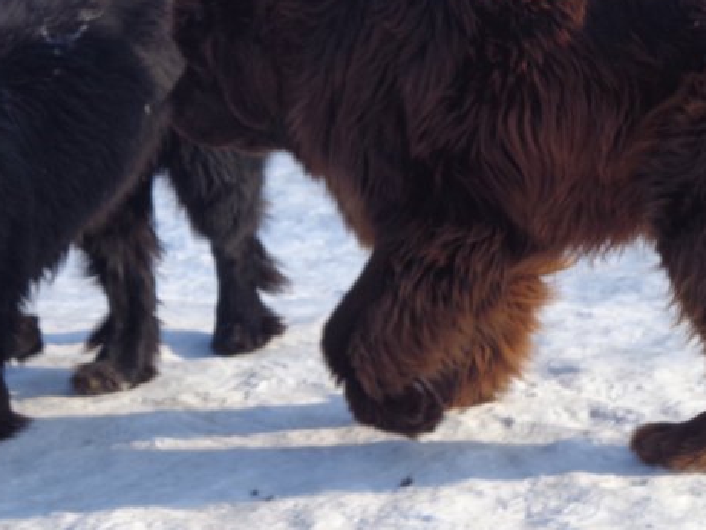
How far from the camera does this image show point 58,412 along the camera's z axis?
15.1ft

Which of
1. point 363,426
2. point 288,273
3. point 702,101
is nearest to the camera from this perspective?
point 702,101

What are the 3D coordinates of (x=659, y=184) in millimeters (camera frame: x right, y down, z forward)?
(757, -201, 3519)

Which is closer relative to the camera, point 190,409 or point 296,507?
point 296,507

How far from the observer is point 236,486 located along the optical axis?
3.79 metres

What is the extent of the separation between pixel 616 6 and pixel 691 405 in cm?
125

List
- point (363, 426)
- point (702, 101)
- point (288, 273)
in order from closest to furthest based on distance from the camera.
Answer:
point (702, 101) → point (363, 426) → point (288, 273)

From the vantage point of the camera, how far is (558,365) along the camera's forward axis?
15.0 ft

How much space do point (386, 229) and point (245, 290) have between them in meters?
1.55

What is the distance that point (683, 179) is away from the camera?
11.4 ft

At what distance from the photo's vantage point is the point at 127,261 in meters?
5.08

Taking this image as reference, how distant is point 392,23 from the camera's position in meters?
3.74

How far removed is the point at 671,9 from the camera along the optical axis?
11.6 ft

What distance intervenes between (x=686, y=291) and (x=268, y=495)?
3.91 ft

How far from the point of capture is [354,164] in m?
3.81

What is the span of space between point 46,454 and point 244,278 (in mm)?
1278

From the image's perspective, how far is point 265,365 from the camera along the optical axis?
16.0ft

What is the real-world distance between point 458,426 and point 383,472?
1.21 ft

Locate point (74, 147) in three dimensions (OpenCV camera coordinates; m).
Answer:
(-0.87, -0.37, 4.32)

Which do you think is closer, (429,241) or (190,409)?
(429,241)

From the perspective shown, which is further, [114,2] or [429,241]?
[114,2]

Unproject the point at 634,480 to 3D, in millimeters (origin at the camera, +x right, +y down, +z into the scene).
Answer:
(715, 546, 3653)

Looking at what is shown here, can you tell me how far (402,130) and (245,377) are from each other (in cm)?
136
